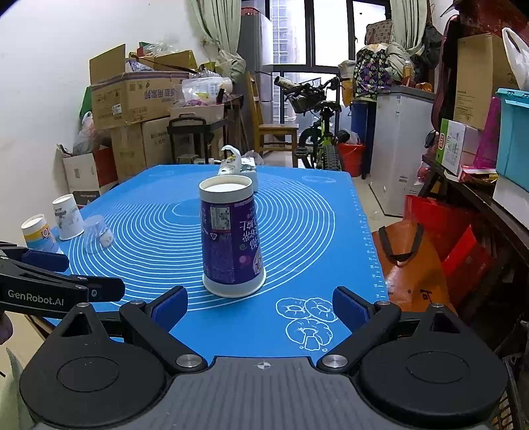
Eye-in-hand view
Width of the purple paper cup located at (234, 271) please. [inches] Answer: 2.4
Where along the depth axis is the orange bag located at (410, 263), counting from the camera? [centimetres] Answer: 61.2
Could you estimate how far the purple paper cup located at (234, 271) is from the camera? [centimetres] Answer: 26.4
